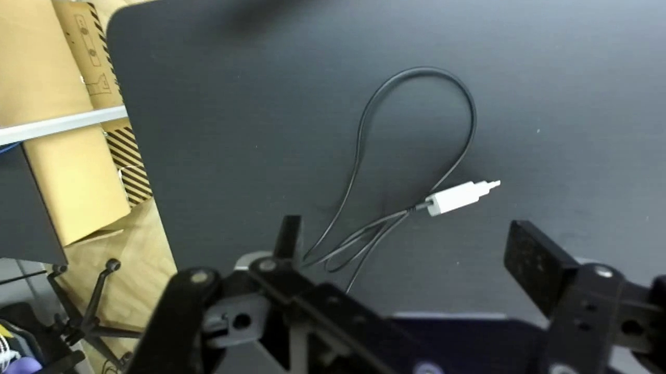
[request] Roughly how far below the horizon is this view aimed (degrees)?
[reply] Approx. 62 deg.
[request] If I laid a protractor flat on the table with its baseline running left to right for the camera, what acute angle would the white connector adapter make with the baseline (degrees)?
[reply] Approx. 30 deg.
